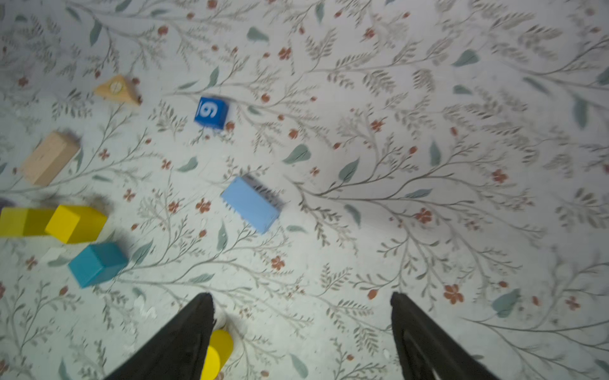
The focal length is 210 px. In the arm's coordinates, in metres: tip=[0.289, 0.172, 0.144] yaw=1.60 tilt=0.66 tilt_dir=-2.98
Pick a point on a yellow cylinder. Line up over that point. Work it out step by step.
Yellow cylinder: at (219, 350)
Going straight down, the gripper lands at: (313, 260)
Error right in the image ≈ -0.086 m
Error up in the image ≈ -0.073 m
Image right, in the arm's axes = (cos(yaw), sin(yaw)) = (cos(1.60), sin(1.60)) = (-0.029, 1.000)
Image up, in the arm's axes = (-sin(yaw), cos(yaw)) = (-1.000, -0.029)
Move = error right * image right + error up * image up = -0.086 * (-0.029, 1.000) + (-0.073) * (-1.000, -0.029) = (0.075, -0.084) m
New position = tip + move = (0.289, 0.172) + (0.075, -0.084) = (0.364, 0.088) m
Length of the move = sqrt(0.075^2 + (-0.084)^2) = 0.113 m
Lined up before the move (within 0.02 m)? 0.113 >= 0.02, so no
